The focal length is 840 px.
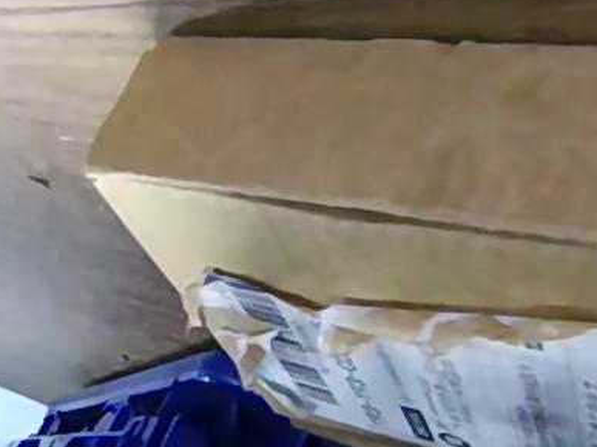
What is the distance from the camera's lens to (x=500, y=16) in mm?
124

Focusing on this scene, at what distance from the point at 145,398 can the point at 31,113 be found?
0.140m

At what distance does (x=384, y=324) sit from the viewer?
143mm

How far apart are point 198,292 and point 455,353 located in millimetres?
54

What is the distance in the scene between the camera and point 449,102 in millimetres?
122

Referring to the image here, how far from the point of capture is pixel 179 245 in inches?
6.20

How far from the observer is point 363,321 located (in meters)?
0.146

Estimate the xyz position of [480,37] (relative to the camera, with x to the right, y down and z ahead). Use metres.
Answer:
(0.027, -0.028, 0.129)

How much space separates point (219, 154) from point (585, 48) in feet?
0.184

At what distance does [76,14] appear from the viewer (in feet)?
0.557

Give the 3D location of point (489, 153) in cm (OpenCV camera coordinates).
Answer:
(2.5, -0.9, 11.5)

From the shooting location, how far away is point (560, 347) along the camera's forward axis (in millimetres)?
126

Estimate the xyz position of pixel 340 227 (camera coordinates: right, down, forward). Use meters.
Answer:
(0.006, 0.001, 0.128)

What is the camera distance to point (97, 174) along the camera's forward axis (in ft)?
0.482

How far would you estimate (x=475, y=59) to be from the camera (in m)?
0.125

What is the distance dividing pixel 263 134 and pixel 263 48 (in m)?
0.019

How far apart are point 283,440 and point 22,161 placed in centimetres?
11.6

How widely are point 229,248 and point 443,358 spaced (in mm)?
42
